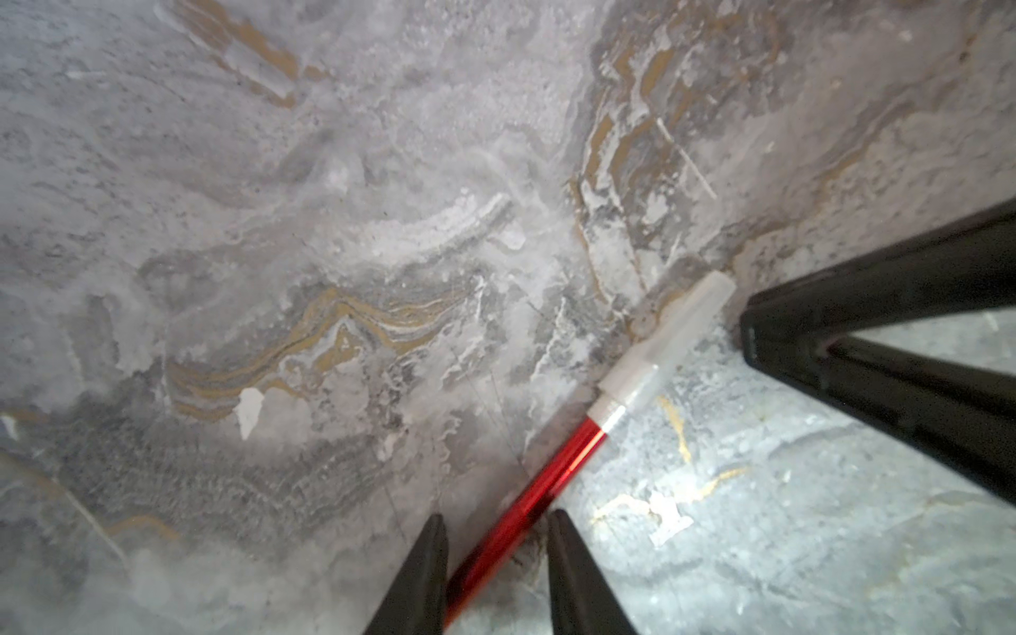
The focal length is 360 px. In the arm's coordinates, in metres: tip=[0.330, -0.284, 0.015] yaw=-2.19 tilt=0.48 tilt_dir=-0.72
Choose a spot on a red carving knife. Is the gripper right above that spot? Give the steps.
Red carving knife: at (551, 473)
Where the gripper would land: (499, 526)
Error right in the picture ≈ 0.014 m
Error up in the picture ≈ 0.013 m
Picture right, in the arm's axes = (cos(yaw), sin(yaw)) = (cos(-2.19), sin(-2.19)) = (-0.580, -0.814)
Picture up, in the arm's axes = (-sin(yaw), cos(yaw)) = (0.814, -0.580)
Move = error right * picture right + error up * picture up = 0.014 * (-0.580, -0.814) + 0.013 * (0.814, -0.580) = (0.002, -0.019) m
Target = tip + move = (0.330, -0.284) + (0.002, -0.019) = (0.332, -0.303) m
Length of the move = sqrt(0.002^2 + (-0.019)^2) = 0.019 m
Lined up (within 0.02 m)? 0.019 < 0.02, so yes
